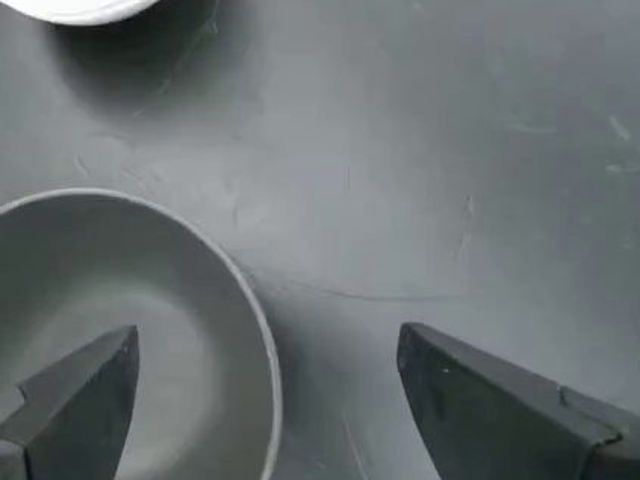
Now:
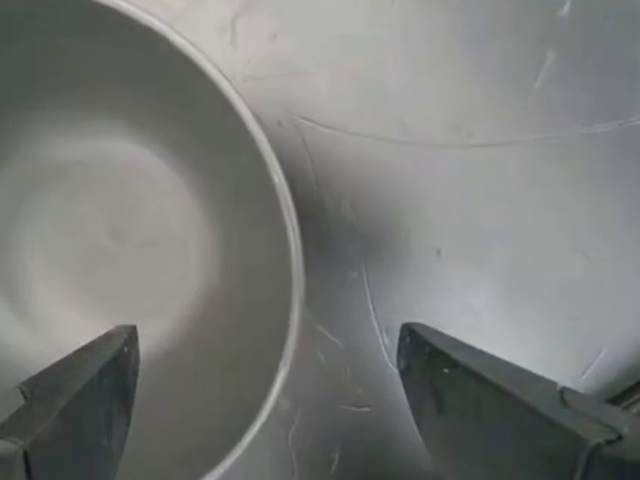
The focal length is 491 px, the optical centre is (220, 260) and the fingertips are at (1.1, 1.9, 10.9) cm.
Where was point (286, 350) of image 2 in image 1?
[270, 452]
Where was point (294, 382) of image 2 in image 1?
out of view
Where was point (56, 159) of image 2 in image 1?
[93, 309]
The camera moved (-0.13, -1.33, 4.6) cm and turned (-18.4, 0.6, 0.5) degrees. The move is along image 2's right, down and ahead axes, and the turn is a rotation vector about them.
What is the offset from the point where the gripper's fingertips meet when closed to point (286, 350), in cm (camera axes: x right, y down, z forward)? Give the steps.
Same point in image 1: (270, 452)
Lens distortion: small
Without the rotation = (270, 452) rotated by (18.4, -0.6, -0.5) degrees = (262, 285)
Disparity in y = 285 - 350 = -65 px
Pixels from centre = 285 - 260 = 25 px
Depth = (focal length * move down - pixels from centre * move ahead) / disparity = (491 * (-1.33) - 25 * 4.6) / (-65) = (-653.03 - 115) / (-65) = -768.03 / (-65) = 11.8 cm
Right of the camera = (x - centre x) * depth / focal length = (286 - 220) * 11.8 / 491 = 1.6 cm
Down from the camera = (y - centre y) * depth / focal length = (350 - 260) * 11.8 / 491 = 2.2 cm
Offset = (right, down, depth) - fingertips = (1.6, 2.2, 11.8) - (1.1, 1.9, 10.9) = (0.5, 0.3, 0.9) cm
Is that point where the fingertips would close? maybe
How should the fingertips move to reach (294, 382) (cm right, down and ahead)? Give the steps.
Same point in image 1: out of view, so can't triangulate
Estimated depth ~ 19.8 cm
Right of the camera = (x - centre x) * depth / focal length = (294 - 220) * 19.8 / 491 = 3.0 cm
Down from the camera = (y - centre y) * depth / focal length = (382 - 260) * 19.8 / 491 = 4.9 cm
Offset = (right, down, depth) - fingertips = (3.0, 4.9, 19.8) - (1.1, 1.9, 10.9) = (1.9, 3.0, 8.9) cm
Is that point where the fingertips would close? no
